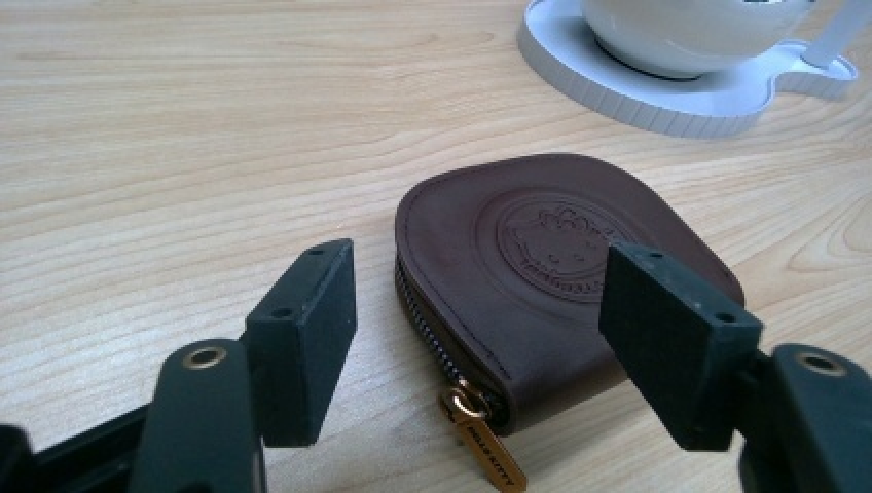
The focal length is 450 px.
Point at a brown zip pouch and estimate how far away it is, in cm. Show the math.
Pixel: (511, 224)
Edge pixels: (441, 175), (616, 382)
Apparent span = √((616 − 441)² + (382 − 175)²) = 271 px
Real span ≈ 8.6 cm
Depth = focal length × real span / apparent span = 450 × 8.6 / 271 = 14.3 cm
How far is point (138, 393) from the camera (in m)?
0.122
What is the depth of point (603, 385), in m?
0.123
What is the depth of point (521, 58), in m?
0.289
